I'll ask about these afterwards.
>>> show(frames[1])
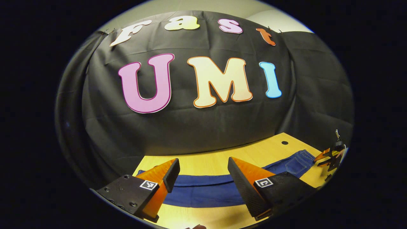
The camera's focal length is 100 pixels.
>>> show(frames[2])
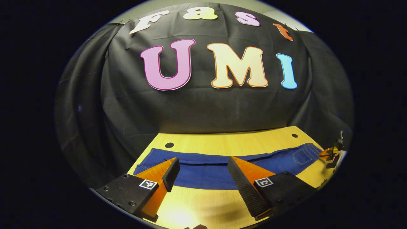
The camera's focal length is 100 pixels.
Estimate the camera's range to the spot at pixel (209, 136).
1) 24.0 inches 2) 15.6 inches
1
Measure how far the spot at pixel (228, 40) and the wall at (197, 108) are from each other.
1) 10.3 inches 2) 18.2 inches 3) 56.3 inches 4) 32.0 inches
2
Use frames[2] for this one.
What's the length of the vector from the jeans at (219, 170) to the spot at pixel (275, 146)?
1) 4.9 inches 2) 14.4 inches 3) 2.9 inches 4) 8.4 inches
2
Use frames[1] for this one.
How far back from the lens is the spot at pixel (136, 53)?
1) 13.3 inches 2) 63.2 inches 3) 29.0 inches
1
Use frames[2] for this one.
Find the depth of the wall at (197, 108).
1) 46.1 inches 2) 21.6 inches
2
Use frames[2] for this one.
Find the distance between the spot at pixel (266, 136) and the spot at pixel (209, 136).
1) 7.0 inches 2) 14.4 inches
2
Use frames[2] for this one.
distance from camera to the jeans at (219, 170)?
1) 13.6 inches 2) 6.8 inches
1
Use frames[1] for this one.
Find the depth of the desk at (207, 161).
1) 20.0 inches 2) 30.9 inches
1
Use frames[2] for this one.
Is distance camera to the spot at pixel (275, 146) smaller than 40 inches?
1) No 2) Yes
2
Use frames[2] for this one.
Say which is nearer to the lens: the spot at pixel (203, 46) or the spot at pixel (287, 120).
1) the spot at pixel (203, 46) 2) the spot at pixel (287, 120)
1
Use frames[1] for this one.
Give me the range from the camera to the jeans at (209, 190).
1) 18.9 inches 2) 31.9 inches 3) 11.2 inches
3
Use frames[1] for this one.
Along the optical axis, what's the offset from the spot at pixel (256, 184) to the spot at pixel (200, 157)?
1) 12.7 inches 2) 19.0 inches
2
